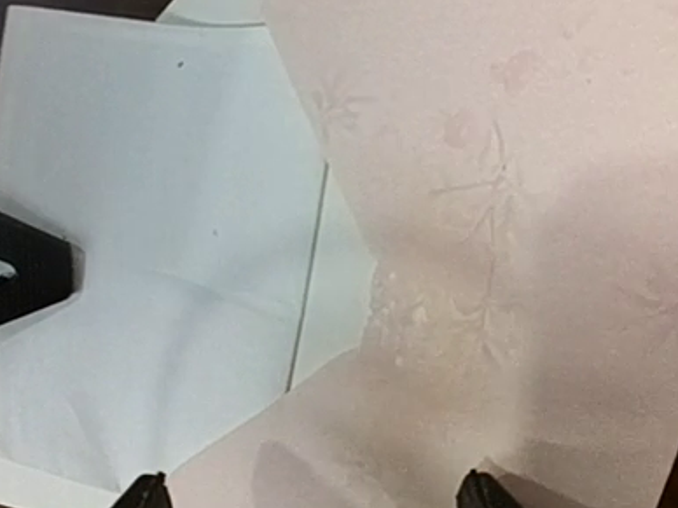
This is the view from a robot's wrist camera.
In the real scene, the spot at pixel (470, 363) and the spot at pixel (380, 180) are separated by 3.9 cm, point to point.
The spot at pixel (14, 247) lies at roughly 13.4 cm from the camera.
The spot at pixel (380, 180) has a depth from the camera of 11.4 cm.
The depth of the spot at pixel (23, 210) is 14.0 cm.
